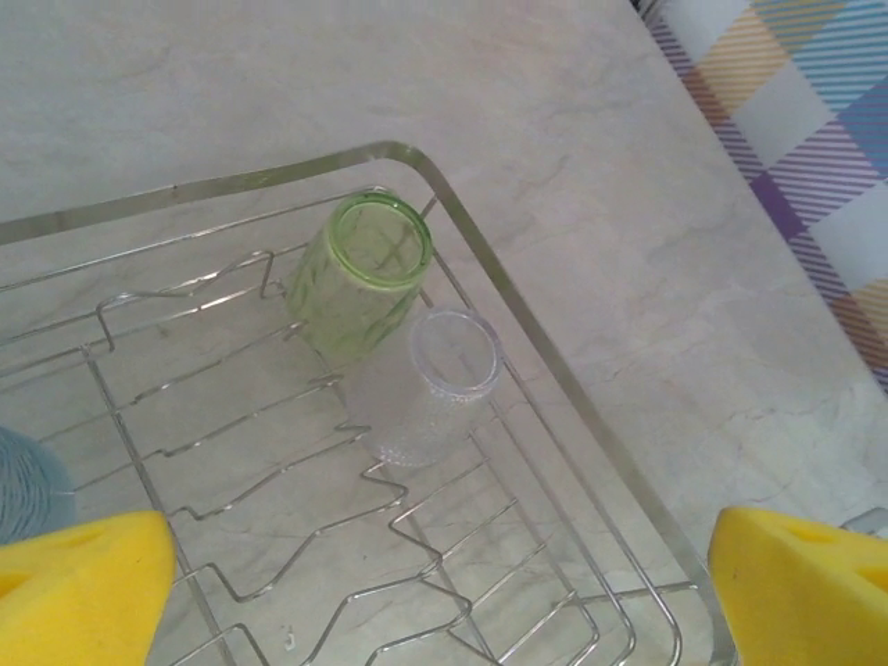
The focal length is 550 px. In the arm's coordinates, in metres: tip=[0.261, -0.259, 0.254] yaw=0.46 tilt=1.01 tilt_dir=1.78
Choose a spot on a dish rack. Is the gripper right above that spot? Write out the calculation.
Dish rack: pixel (156, 361)
Spot straight below the gripper: (277, 604)
Error right in the image ≈ -0.086 m
Error up in the image ≈ 0.125 m
Image right, in the arm's axes = (cos(yaw), sin(yaw)) = (cos(0.46), sin(0.46)) = (0.896, 0.444)
Image up, in the arm's axes = (-sin(yaw), cos(yaw)) = (-0.444, 0.896)
Move = error right × image right + error up × image up = -0.086 × (0.896, 0.444) + 0.125 × (-0.444, 0.896) = (-0.133, 0.074) m
Goal = tip + move = (0.261, -0.259) + (-0.133, 0.074) = (0.128, -0.185) m
Length of the move = √((-0.133)² + 0.074²) = 0.152 m
Lined up (within 0.02 m)? 0.152 ≥ 0.02, so no
